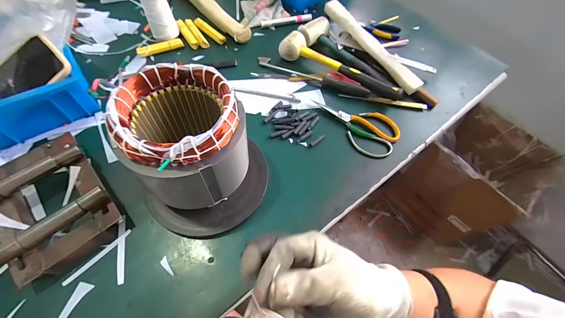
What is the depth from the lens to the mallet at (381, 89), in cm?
53.5
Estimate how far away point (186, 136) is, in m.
0.258
